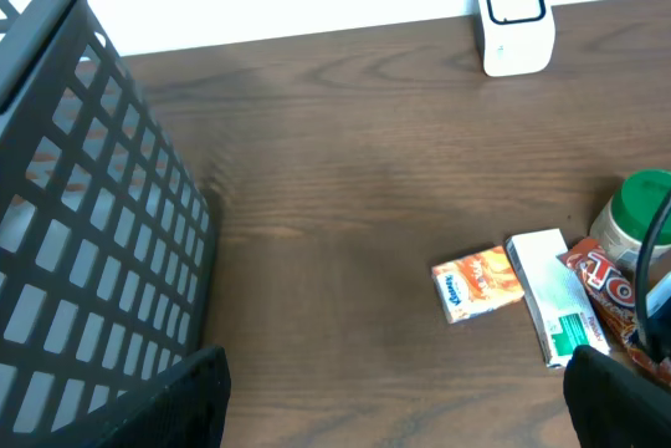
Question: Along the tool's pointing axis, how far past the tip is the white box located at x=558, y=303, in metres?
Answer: 0.228 m

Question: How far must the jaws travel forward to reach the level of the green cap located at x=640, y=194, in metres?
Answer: 0.255 m

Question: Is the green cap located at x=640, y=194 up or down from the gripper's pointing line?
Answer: Down

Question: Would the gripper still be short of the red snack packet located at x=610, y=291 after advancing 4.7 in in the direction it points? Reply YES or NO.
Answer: YES

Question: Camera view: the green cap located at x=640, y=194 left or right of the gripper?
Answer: Right

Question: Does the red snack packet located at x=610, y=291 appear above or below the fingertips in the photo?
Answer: Above

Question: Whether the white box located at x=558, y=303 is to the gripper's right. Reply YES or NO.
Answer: YES

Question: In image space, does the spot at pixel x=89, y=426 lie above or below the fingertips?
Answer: Below

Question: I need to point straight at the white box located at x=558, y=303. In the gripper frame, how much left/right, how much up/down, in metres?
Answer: Right: 0.147 m, then down: 0.154 m

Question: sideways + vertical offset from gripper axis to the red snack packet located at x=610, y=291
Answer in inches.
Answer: Right: 7.5 in, then down: 5.5 in

